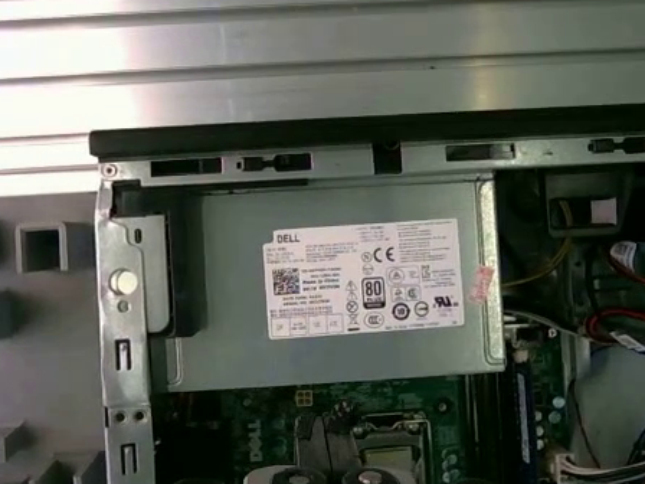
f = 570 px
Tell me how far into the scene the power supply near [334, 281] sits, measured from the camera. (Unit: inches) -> 8.9 in
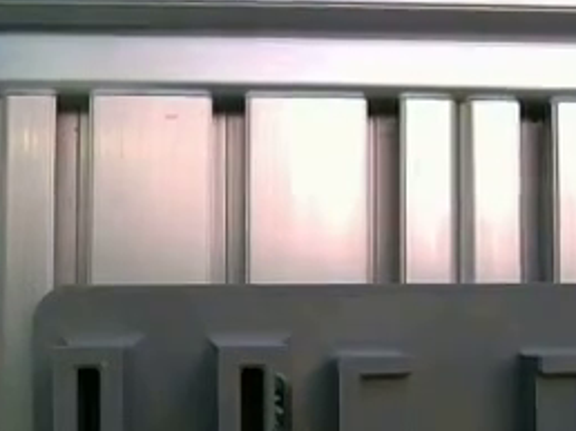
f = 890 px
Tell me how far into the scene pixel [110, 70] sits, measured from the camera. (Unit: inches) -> 8.9 in
